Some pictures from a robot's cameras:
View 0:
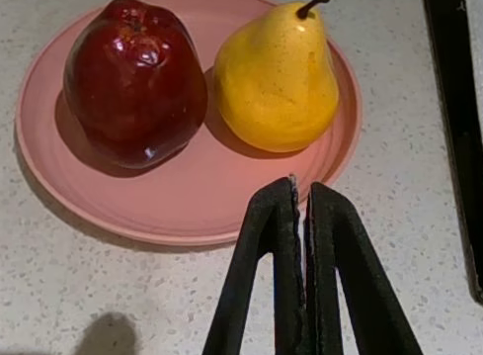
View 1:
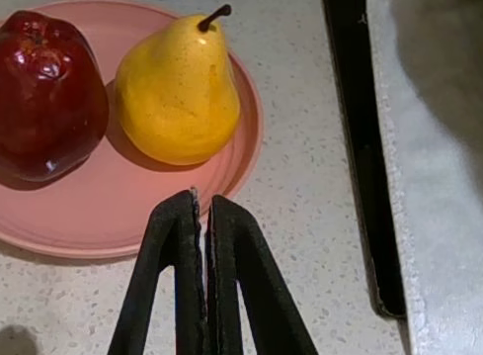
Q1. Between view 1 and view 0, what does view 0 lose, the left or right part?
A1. Right

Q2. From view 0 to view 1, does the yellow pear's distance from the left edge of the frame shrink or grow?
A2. Shrink

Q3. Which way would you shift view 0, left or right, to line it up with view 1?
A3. Left

